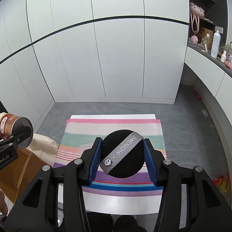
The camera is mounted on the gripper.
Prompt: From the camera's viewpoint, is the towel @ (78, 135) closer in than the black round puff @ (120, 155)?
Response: No

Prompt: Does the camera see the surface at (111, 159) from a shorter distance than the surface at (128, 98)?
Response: Yes

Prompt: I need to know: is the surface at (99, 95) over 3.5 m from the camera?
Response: No

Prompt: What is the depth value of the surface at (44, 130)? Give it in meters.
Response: Maybe 1.251 m.

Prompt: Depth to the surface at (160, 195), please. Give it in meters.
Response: Roughly 0.343 m.

